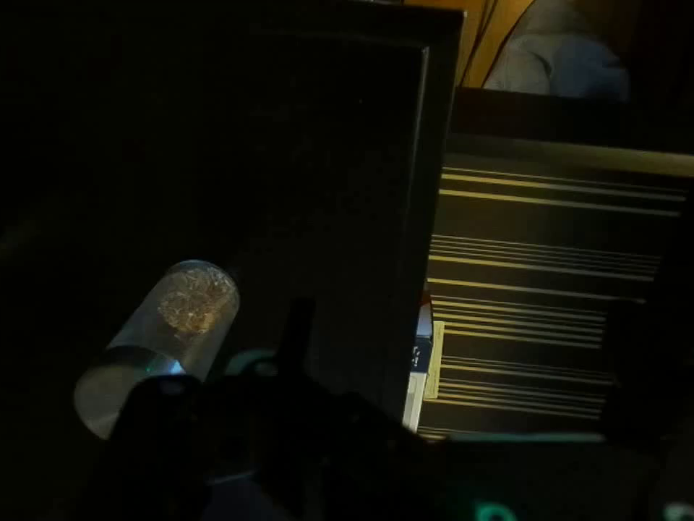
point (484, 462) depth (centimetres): 8.7
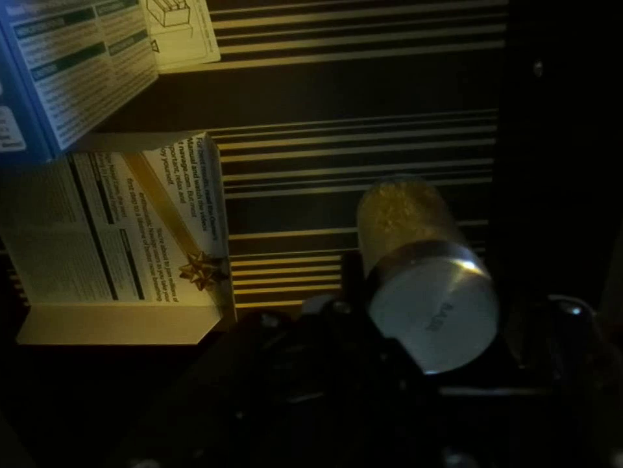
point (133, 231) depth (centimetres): 35.9
